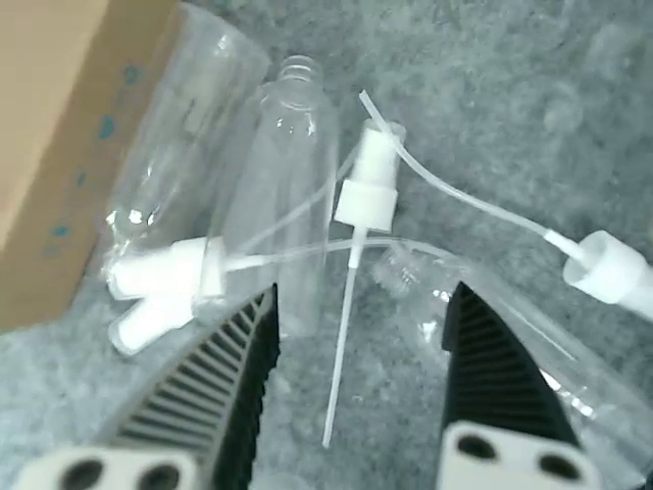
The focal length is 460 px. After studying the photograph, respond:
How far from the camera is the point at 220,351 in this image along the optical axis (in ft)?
0.338

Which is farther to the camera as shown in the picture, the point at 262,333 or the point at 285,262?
the point at 285,262

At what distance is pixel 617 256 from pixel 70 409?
0.782 feet

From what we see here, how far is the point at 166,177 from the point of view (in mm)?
211

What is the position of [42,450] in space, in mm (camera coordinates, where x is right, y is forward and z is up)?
(-132, 214, -95)

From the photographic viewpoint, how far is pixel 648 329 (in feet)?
0.594

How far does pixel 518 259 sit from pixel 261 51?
0.144 m

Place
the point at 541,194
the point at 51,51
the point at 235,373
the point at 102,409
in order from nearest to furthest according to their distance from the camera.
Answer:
the point at 235,373
the point at 51,51
the point at 541,194
the point at 102,409

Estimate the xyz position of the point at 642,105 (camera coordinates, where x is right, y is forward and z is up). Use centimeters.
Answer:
(12.6, 18.3, 5.7)

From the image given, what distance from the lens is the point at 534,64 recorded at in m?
0.190

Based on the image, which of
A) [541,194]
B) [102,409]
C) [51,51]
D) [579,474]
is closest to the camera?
[579,474]

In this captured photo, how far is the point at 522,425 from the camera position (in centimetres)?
8.1

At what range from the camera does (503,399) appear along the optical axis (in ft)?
0.284

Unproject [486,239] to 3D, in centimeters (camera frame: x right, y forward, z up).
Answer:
(6.6, 18.9, 0.3)

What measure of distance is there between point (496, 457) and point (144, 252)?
0.500 feet

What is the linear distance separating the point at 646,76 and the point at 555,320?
0.104 meters

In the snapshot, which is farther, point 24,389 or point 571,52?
point 24,389

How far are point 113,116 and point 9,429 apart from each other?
156 millimetres

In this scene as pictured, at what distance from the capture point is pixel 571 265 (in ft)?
0.583

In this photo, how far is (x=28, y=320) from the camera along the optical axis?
0.676 ft

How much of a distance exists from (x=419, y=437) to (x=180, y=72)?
19.1 centimetres

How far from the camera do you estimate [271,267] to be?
0.664ft

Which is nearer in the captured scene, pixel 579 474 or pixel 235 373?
pixel 579 474
